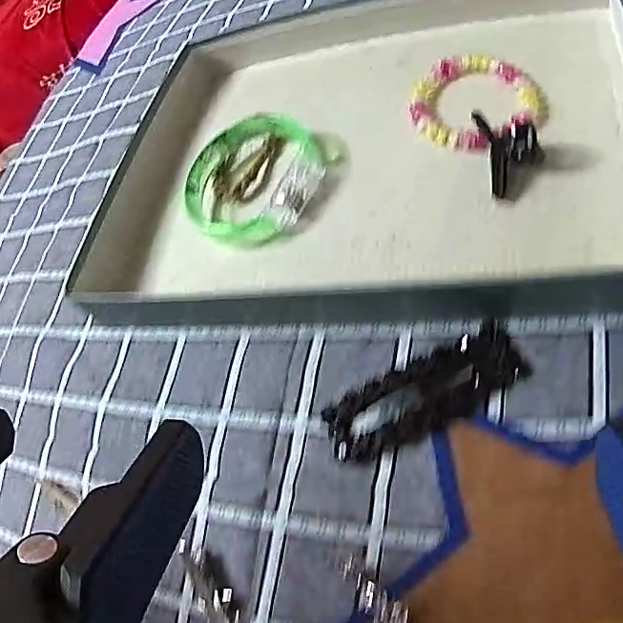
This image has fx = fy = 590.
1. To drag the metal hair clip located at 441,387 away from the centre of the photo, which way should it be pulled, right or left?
Right
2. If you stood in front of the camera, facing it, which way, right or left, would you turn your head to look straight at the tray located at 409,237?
Left
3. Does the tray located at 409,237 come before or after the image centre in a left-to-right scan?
After
